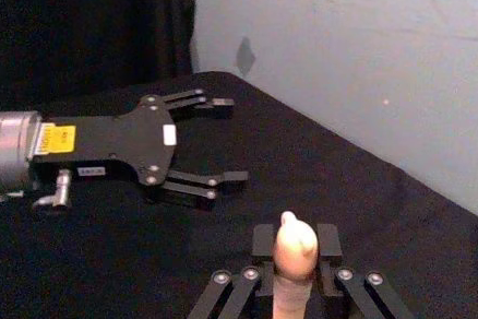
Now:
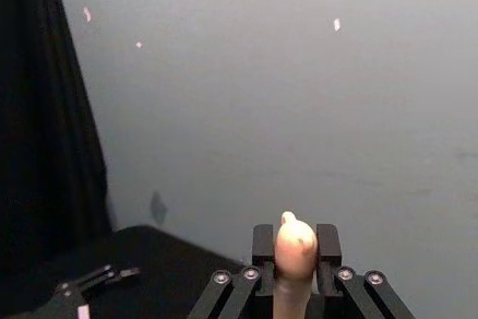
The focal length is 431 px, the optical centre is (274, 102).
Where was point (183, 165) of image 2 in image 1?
[284, 11]
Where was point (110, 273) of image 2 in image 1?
[202, 98]
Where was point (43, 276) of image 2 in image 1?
[124, 98]
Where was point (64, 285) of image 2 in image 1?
[151, 99]
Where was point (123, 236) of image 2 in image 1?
[205, 78]
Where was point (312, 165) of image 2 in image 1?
[458, 28]
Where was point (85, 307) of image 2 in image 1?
[172, 127]
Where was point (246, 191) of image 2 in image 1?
[355, 50]
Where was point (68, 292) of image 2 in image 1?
[154, 106]
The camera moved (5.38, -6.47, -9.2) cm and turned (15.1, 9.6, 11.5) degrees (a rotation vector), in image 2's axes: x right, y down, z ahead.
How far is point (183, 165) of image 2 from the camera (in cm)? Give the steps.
Same point in image 1: (284, 11)
Lens distortion: small
With the camera's turn undone = (284, 11) rotated by (-15.1, -9.6, -11.5) degrees = (205, 132)
Disparity in y = 132 − 165 = -33 px
Pixels from centre = 132 − 102 = 30 px
Depth = (focal length × move down − pixels from centre × move ahead) ÷ disparity = (431 × (-6.47) − 30 × (-9.2)) ÷ (-33) = (-2788.57 − (-276)) ÷ (-33) = -2512.57 ÷ (-33) = 76.1 cm
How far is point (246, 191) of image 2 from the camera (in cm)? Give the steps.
Same point in image 1: (355, 50)
Lens distortion: small
With the camera's turn undone = (355, 50) rotated by (-15.1, -9.6, -11.5) degrees = (282, 156)
Disparity in x = 282 − 246 = 36 px
Pixels from centre = 282 − 274 = 8 px
Depth = (focal length × move right − pixels from centre × move ahead) ÷ disparity = (431 × 5.38 − 8 × (-9.2)) ÷ 36 = (2318.78 − (-73.6)) ÷ 36 = 2392.38 ÷ 36 = 66.5 cm
